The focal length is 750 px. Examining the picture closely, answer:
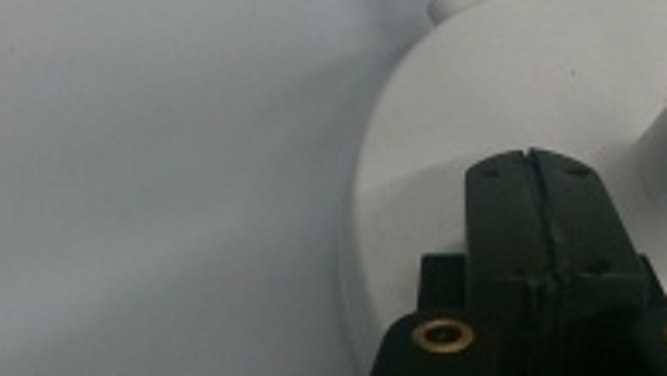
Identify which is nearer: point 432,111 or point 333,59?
point 432,111

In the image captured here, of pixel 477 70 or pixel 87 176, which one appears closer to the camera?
pixel 477 70

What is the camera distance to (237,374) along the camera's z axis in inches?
5.20

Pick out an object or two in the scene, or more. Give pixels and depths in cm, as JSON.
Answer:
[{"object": "oval white slab", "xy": [453, 104], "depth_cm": 12.2}]

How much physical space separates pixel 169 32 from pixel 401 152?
67 millimetres

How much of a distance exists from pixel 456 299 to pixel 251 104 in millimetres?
83

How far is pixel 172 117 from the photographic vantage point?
0.15 metres

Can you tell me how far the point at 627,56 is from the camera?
0.13 m

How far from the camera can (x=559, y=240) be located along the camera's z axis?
7.9cm

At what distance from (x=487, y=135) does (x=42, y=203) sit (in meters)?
0.08

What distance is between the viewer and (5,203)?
14.4cm

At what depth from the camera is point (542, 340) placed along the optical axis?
0.244ft

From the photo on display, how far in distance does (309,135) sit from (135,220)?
0.120 feet

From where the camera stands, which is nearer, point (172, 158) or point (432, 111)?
point (432, 111)

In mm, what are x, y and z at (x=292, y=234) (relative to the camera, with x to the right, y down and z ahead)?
(-7, 9, 143)

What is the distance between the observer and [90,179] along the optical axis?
0.15 m

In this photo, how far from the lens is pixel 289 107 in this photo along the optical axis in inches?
6.12

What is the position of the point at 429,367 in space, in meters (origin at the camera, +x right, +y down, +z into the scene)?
(0.009, 0.016, 0.066)
